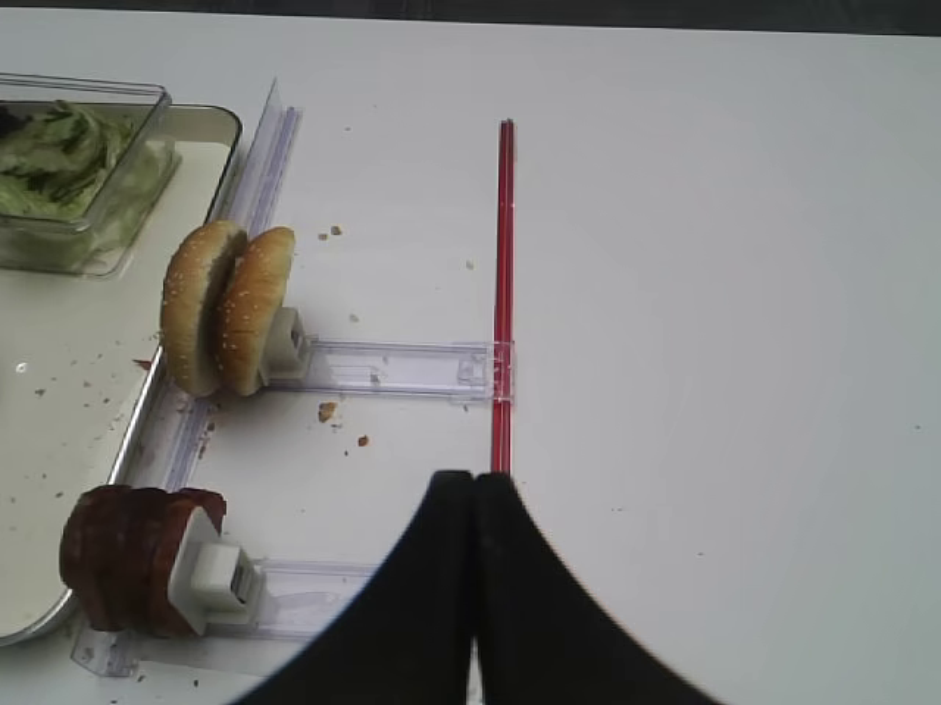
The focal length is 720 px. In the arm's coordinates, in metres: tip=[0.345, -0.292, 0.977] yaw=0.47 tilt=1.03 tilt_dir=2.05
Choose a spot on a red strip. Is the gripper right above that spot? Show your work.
Red strip: pixel (503, 265)
Where the gripper would land: below the image
Error right in the image ≈ 0.018 m
Error up in the image ≈ 0.254 m
Image right, in the arm's axes = (cos(yaw), sin(yaw)) = (cos(0.47), sin(0.47)) = (0.892, 0.453)
Image up, in the arm's axes = (-sin(yaw), cos(yaw)) = (-0.453, 0.892)
Move = error right × image right + error up × image up = 0.018 × (0.892, 0.453) + 0.254 × (-0.453, 0.892) = (-0.099, 0.235) m
New position = tip + move = (0.345, -0.292) + (-0.099, 0.235) = (0.246, -0.057) m
Distance to move = √((-0.099)² + 0.235²) = 0.255 m
Lined up (within 0.02 m)? 0.255 ≥ 0.02, so no
